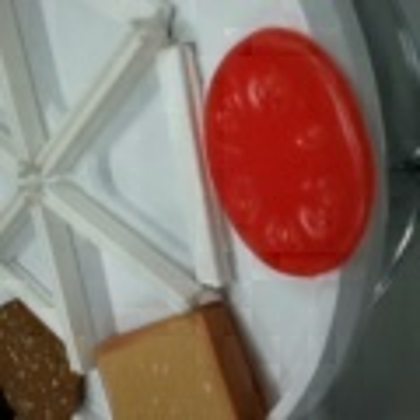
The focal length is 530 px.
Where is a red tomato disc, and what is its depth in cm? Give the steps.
Position in the image: (292, 159)
Edges: (250, 37), (327, 267)
Size in the image = sqrt((327 - 250)**2 + (267 - 37)**2) = 243 px
Physical size ~ 6.5 cm
Depth = focal length * physical size / size in the image = 530 * 6.5 / 243 = 14.2 cm
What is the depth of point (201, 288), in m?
0.186
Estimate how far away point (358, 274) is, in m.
0.152
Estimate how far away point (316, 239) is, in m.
0.143
